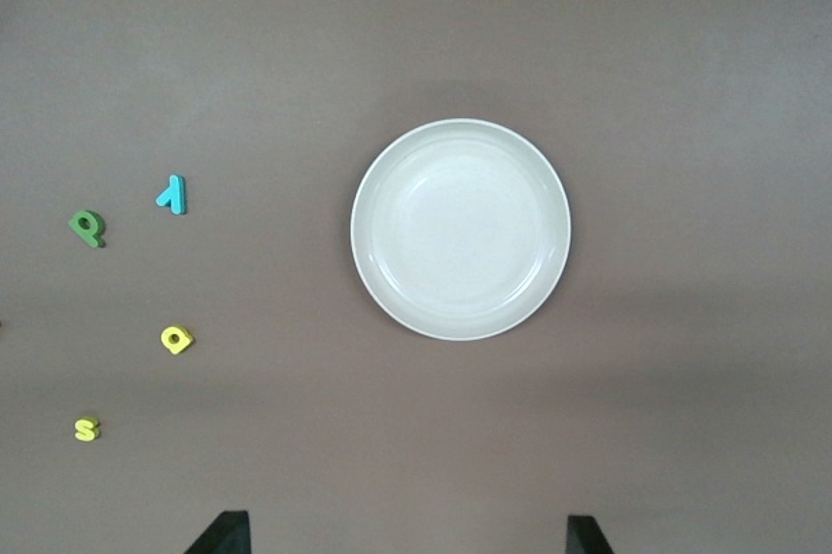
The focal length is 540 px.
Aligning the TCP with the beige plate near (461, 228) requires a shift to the right.
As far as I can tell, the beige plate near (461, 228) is 50.5 centimetres from the camera.
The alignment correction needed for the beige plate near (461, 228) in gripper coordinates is 2.6 centimetres to the right and 11.4 centimetres up.
